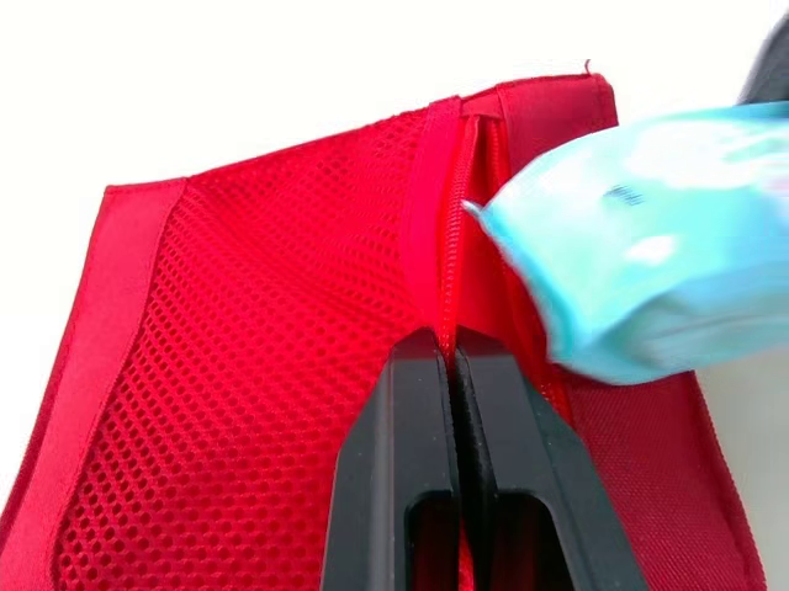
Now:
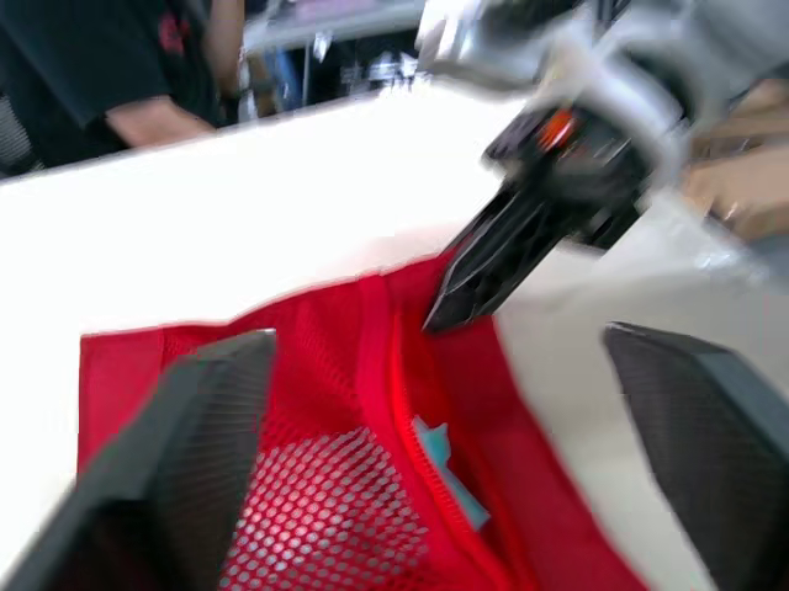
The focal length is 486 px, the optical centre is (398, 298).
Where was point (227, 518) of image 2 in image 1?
on the gripper
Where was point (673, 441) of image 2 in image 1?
on the gripper
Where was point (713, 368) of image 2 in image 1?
on the gripper
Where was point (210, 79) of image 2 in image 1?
out of view
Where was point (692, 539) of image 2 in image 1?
on the gripper
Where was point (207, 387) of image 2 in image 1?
on the gripper
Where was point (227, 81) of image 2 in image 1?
out of view
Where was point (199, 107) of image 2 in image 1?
out of view
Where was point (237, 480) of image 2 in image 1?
on the gripper
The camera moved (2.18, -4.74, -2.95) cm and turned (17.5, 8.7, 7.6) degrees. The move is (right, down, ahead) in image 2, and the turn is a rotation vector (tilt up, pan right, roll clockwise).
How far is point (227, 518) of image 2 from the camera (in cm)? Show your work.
Match in image 1: it moves with the camera, so can't triangulate
Depth by eye ≈ 7.3 cm
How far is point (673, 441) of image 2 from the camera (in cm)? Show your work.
Match in image 1: it moves with the camera, so can't triangulate
Depth by eye ≈ 7.8 cm
